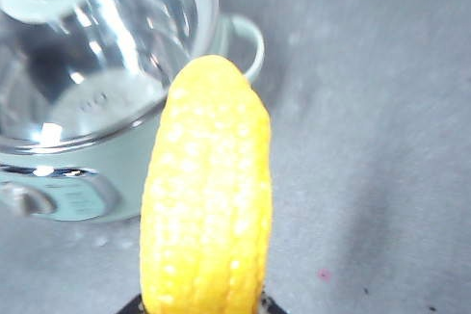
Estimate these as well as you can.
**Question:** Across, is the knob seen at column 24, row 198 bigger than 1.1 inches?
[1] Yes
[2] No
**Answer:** 1

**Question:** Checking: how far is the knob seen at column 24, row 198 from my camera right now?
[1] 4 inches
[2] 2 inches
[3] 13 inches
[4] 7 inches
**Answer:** 3

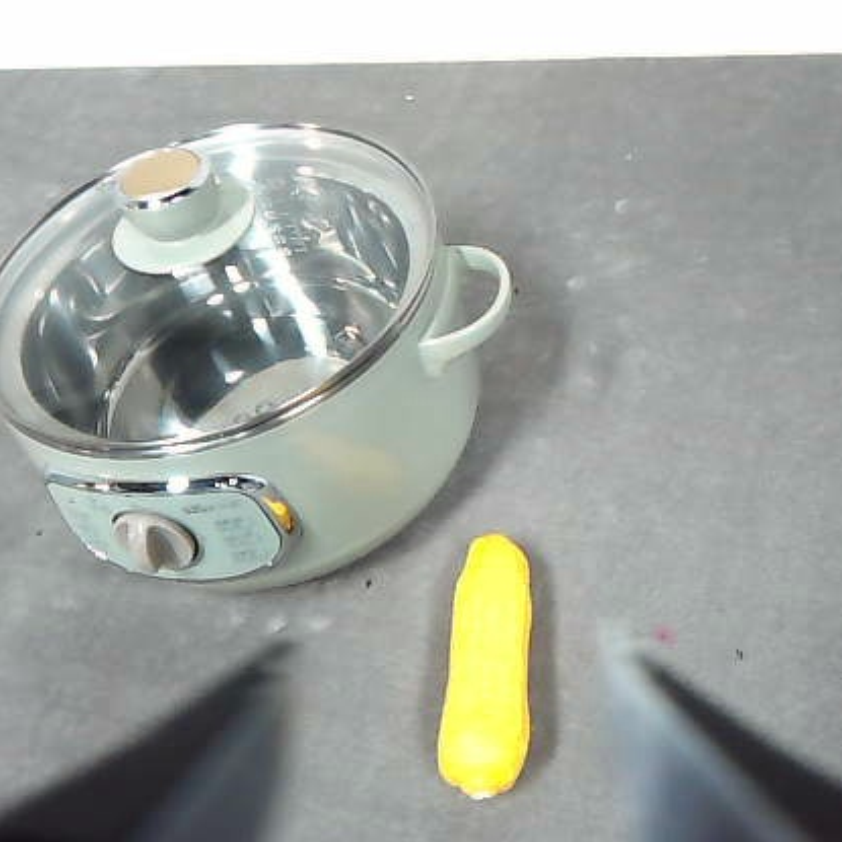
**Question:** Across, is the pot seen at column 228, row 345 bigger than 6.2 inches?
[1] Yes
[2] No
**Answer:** 1

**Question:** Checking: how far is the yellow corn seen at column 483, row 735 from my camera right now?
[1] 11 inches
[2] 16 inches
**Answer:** 2

